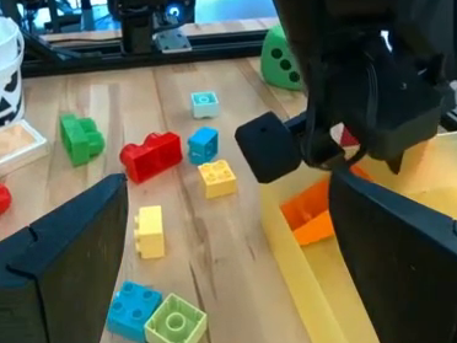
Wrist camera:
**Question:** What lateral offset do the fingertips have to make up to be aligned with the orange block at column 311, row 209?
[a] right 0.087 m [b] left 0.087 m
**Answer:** a

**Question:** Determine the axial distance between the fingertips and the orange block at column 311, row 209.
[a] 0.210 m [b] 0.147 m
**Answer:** a

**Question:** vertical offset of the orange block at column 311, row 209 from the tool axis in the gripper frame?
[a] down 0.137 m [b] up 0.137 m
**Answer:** a

